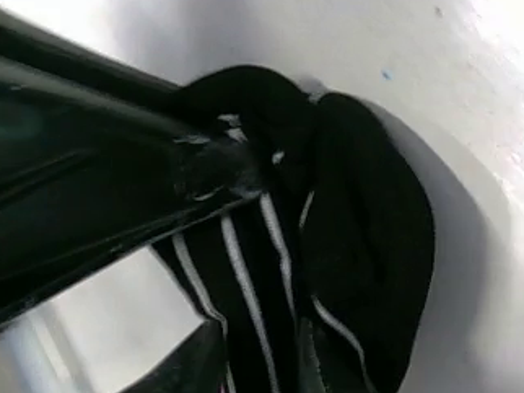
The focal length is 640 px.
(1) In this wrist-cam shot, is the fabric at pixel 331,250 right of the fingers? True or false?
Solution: True.
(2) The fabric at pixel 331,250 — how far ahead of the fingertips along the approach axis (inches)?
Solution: 0.4
